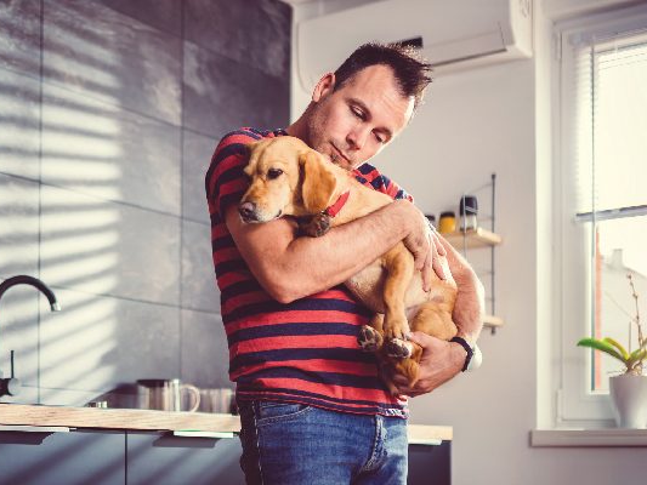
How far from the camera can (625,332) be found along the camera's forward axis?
350 cm

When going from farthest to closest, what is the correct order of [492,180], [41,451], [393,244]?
[492,180] > [41,451] > [393,244]

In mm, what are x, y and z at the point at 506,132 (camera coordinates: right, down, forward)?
(690, -413, 3733)

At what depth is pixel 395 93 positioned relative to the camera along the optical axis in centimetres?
154

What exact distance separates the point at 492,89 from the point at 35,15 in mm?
1696

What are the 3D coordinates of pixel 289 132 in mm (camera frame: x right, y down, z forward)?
(-54, -173, 1562)

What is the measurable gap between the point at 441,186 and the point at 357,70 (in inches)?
91.8

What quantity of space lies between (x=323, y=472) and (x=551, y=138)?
2715 mm

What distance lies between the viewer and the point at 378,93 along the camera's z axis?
1.52 m

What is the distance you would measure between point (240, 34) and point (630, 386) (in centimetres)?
203

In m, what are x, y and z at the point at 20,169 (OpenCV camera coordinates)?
(-0.94, -0.23, 3.05)

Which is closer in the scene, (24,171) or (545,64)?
(24,171)

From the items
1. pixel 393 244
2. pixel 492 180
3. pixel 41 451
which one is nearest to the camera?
pixel 393 244

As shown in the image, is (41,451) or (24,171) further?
(24,171)

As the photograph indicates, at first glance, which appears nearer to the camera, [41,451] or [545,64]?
[41,451]

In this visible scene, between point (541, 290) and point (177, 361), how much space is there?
4.42 ft

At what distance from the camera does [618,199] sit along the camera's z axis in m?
3.59

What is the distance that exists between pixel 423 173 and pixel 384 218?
2.58 meters

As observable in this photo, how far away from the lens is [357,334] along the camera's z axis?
1.37 m

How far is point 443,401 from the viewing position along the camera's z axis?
373 cm

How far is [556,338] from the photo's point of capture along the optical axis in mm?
3637

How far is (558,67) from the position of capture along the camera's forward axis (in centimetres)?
379

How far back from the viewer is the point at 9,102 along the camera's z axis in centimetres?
304
